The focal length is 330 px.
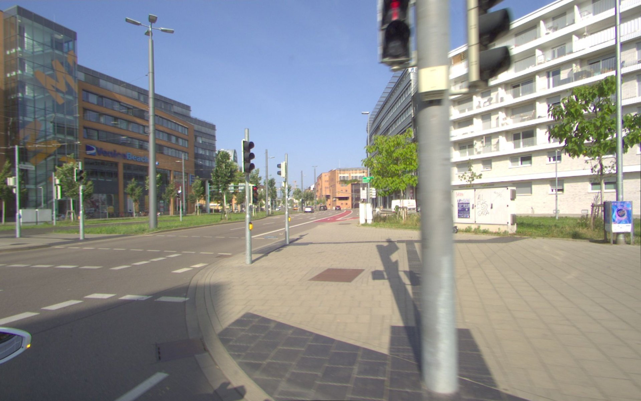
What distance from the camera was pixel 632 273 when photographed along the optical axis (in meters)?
6.20

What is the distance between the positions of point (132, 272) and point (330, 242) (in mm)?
7088

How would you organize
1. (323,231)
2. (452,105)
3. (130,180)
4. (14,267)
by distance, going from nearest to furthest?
1. (452,105)
2. (14,267)
3. (323,231)
4. (130,180)

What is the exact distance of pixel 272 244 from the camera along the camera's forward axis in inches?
520

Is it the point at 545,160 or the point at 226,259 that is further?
the point at 545,160

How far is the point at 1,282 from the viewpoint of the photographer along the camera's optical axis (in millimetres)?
6577

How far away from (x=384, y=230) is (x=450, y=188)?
14.6m

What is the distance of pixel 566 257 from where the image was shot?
8.11 m

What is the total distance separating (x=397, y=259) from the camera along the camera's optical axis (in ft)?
27.8

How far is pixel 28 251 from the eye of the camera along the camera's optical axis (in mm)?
11014

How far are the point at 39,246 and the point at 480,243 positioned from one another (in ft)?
52.5

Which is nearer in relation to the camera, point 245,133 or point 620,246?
point 245,133

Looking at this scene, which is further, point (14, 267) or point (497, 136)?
point (497, 136)

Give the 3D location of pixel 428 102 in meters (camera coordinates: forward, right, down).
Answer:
(2.58, 0.85, -0.79)

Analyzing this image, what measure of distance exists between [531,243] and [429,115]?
33.1 feet

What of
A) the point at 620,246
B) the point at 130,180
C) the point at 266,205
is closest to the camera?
the point at 620,246

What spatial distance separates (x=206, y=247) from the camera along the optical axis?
40.6ft

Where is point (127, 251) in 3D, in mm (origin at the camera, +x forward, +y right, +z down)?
(10960, -6474, 1455)

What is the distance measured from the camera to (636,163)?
2906 cm

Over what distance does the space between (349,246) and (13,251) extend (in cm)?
1144

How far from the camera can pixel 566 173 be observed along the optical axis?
110 feet

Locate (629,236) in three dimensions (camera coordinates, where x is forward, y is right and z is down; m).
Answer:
(11.48, 10.80, 1.01)

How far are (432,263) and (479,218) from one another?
7.40 meters
